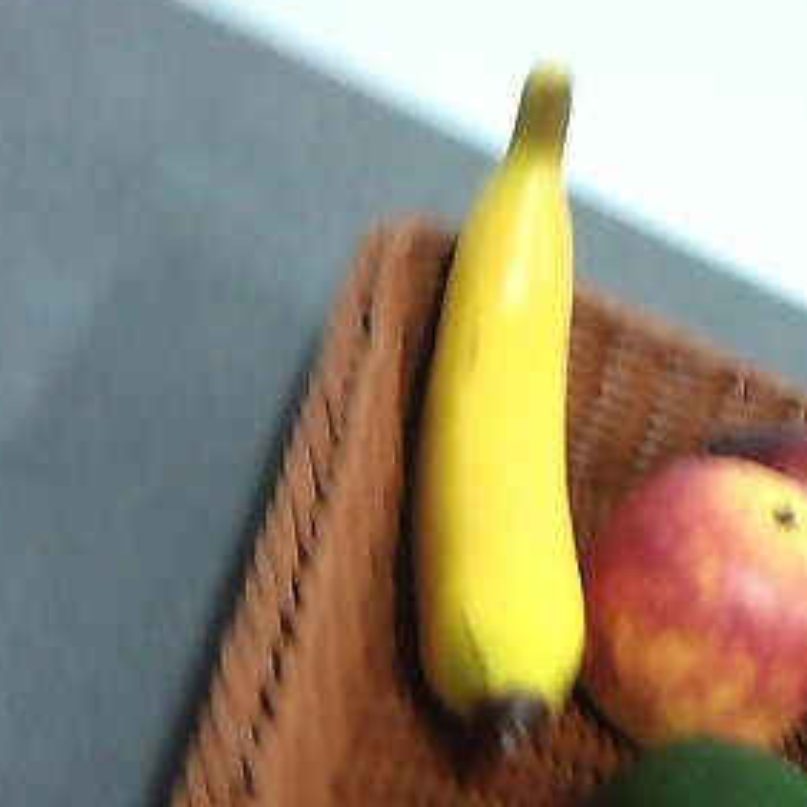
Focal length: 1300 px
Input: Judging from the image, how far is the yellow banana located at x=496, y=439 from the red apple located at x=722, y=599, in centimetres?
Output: approx 7.0 centimetres
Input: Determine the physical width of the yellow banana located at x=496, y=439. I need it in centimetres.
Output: The yellow banana located at x=496, y=439: about 3.8 centimetres.
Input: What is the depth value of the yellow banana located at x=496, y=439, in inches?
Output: I'd say 12.7 inches.
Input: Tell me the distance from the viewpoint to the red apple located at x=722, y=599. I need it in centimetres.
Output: 29.9 centimetres.
